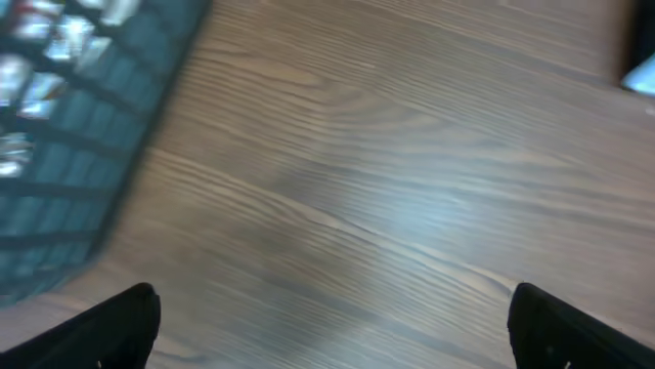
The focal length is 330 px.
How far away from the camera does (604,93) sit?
1.038ft

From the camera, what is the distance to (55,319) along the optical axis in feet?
1.03

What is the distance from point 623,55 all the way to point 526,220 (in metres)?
0.19

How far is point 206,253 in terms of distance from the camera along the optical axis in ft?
1.03

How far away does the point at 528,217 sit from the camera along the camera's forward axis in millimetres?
306

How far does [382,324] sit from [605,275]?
0.21 meters

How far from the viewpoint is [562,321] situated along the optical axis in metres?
0.07

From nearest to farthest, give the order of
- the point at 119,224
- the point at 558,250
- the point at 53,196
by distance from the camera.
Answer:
the point at 53,196
the point at 558,250
the point at 119,224

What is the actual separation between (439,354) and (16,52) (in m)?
0.36

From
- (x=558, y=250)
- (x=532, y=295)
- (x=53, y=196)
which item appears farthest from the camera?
(x=558, y=250)

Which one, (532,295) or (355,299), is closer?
(532,295)

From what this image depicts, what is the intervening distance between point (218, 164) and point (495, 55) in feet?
0.96

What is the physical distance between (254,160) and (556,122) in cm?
29.2

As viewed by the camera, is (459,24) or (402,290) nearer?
(402,290)

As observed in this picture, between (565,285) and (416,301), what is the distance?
135 mm

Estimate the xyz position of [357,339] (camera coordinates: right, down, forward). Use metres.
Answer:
(0.026, 0.140, 0.300)

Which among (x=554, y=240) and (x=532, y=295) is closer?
(x=532, y=295)

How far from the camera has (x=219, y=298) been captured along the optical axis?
1.017 feet

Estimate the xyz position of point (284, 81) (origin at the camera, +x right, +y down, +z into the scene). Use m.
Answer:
(-0.045, -0.104, 0.332)

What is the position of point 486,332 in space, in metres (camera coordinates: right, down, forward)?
(0.142, 0.132, 0.296)

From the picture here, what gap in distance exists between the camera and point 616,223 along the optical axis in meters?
0.30

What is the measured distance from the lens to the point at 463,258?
0.999ft

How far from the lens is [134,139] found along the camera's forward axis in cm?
28.4
